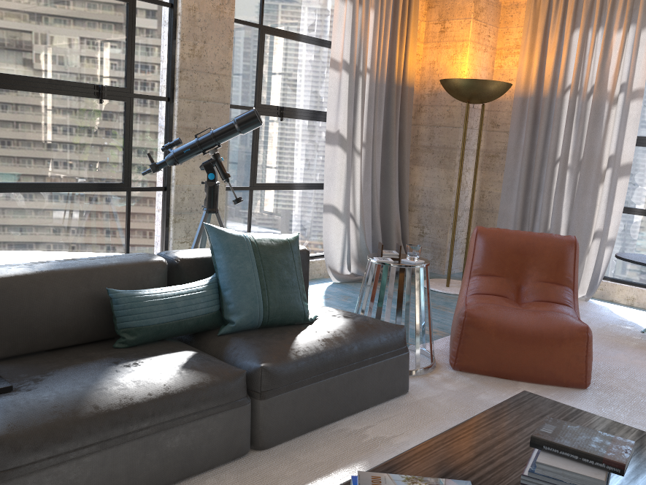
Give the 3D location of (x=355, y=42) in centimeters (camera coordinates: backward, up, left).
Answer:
(-546, 168, -28)

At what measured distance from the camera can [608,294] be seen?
5.85 metres

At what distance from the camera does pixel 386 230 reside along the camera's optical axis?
6.02 m

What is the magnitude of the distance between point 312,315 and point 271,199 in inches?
94.5

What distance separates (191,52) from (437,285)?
2.90 metres

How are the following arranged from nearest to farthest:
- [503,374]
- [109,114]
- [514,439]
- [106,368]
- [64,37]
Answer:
[514,439], [106,368], [503,374], [64,37], [109,114]

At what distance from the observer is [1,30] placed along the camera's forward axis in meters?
3.67

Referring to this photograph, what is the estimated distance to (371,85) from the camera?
5.69 meters

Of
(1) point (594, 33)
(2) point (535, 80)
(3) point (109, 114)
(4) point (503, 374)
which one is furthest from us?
(2) point (535, 80)

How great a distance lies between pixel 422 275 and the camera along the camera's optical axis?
3813 mm

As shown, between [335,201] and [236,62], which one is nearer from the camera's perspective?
[236,62]

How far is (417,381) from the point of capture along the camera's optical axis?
3480 millimetres

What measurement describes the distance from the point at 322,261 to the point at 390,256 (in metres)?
2.24

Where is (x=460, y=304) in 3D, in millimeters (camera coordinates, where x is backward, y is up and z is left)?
(-4079, -394, -866)

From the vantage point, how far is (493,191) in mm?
6567

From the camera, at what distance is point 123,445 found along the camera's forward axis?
2.12 metres

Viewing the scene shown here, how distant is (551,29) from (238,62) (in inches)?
115

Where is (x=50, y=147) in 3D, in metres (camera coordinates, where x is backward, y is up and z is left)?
(-3.98, 0.58, 1.67)

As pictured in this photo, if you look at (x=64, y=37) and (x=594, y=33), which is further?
(x=594, y=33)

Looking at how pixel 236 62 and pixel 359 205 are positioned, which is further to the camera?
pixel 359 205

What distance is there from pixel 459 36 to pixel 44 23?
3.79m

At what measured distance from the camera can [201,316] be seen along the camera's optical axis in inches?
109

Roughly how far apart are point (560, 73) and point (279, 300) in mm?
4090
